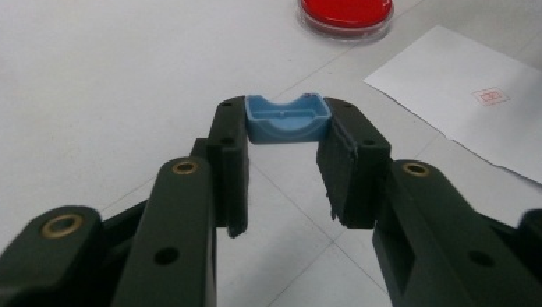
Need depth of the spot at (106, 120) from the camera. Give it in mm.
Approximately 194 millimetres.

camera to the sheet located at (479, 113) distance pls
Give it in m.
Approximately 0.20 metres.

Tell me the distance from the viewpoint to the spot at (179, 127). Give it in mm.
Approximately 192 millimetres.

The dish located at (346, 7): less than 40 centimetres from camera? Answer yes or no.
Yes.

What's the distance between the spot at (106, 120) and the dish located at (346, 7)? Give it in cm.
Approximately 21 centimetres.

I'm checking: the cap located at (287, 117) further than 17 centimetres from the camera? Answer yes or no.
No.

